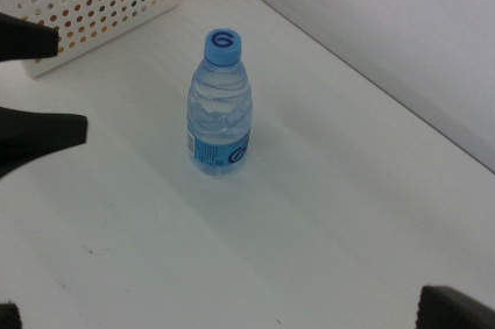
- Which one could be packed into the other's tight-fitting case, the blue cap near (221, 54) or the bottle near (219, 97)?
- The blue cap.
- Suppose a life-size photo of the bottle near (219, 97) is scaled to the real-world size of the blue cap near (221, 54). Does it get enlarged?
- No.
